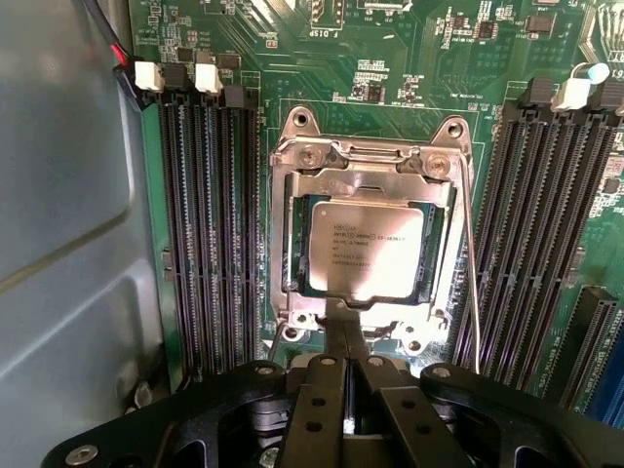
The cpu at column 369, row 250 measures 43 millimeters across.
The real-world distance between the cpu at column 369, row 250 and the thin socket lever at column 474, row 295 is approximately 50 millimeters.
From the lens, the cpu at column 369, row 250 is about 150 millimeters away.
